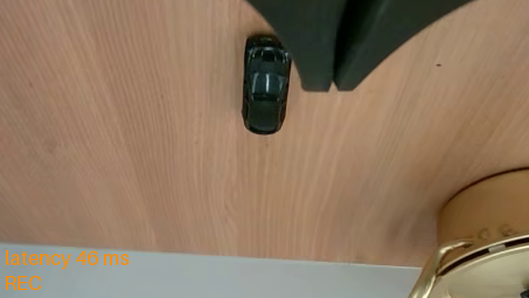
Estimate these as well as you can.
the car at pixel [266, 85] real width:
2.6 cm
